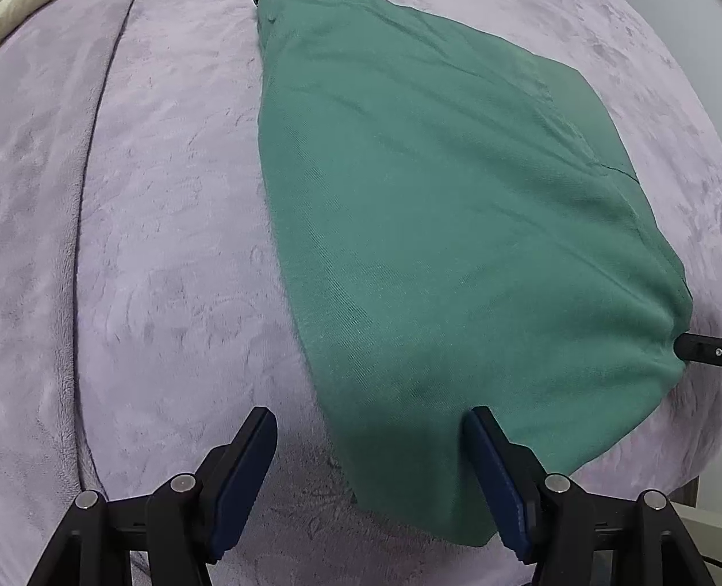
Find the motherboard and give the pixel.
no motherboard in this image
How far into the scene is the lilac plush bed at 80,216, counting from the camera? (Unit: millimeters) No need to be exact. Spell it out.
one hundred seventy millimetres
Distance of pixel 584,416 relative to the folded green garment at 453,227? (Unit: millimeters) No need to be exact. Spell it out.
one hundred eight millimetres
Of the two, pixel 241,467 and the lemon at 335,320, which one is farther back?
not in this picture
